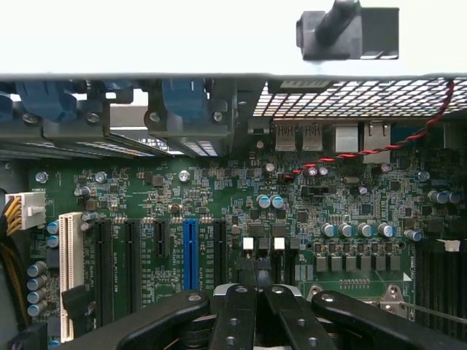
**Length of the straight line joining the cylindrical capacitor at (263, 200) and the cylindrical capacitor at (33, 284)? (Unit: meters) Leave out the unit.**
0.168

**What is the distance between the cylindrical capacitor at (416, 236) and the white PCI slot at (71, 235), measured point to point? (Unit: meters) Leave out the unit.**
0.235

